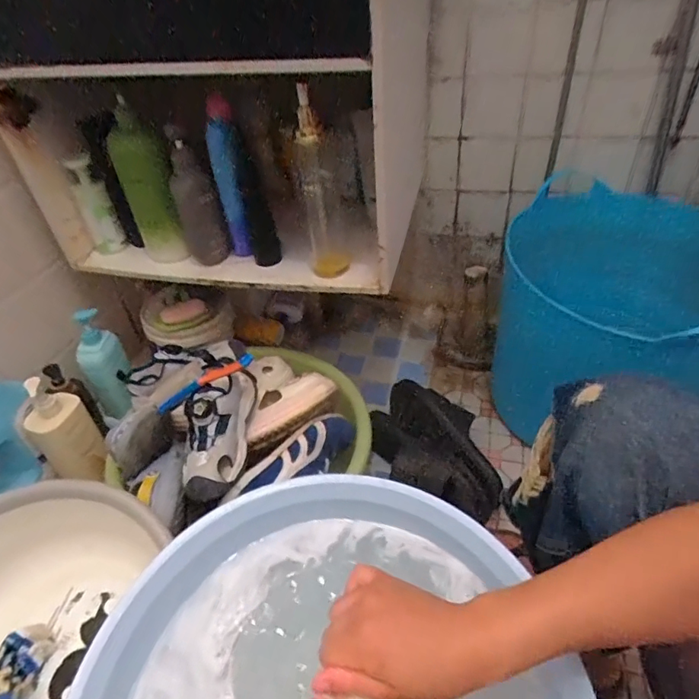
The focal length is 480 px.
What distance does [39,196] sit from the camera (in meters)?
0.78

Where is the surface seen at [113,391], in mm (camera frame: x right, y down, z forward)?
(-437, 78, 882)

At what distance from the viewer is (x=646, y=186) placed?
38.93 inches

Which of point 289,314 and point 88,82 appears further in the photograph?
point 289,314

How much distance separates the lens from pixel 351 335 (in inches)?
45.73

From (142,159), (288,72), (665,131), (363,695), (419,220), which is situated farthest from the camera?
(419,220)

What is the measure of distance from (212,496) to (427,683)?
0.37 metres

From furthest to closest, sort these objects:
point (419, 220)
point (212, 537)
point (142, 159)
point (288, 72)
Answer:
point (419, 220) > point (142, 159) > point (288, 72) > point (212, 537)

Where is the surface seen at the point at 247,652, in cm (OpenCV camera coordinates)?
(-9.2, 27.3, 42.8)

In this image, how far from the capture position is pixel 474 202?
1082 mm

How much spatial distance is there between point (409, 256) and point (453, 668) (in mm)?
959

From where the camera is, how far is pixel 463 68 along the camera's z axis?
790 millimetres

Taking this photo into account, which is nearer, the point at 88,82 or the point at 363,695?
the point at 363,695

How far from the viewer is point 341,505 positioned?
0.50 metres

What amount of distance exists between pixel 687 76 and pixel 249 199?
81.8 cm

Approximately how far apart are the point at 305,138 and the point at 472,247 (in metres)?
0.61

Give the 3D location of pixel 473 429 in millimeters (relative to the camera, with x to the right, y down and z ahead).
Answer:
(247, 158, 945)

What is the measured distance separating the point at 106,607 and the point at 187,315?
0.52 meters

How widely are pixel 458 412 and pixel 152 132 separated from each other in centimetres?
66.8

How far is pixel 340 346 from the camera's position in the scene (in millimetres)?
1161

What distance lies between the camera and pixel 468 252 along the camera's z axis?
1.13 m

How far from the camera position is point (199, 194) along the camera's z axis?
2.500 feet

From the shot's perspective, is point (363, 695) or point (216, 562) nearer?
point (363, 695)
